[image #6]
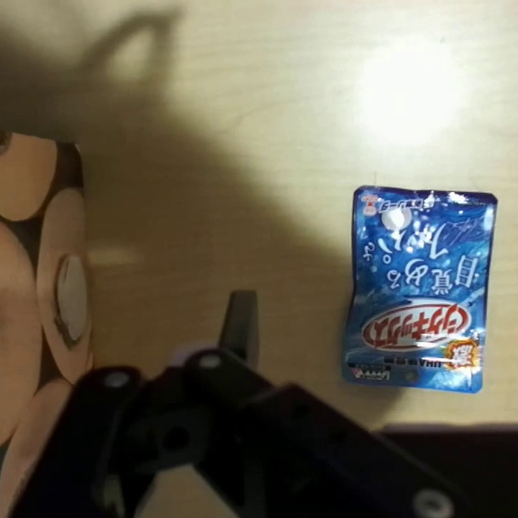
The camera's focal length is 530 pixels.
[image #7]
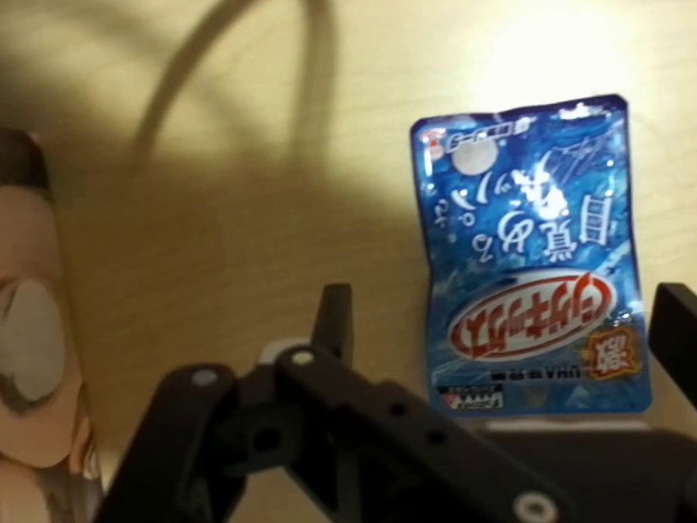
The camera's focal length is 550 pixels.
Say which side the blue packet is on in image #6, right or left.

right

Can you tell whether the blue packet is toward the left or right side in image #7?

right

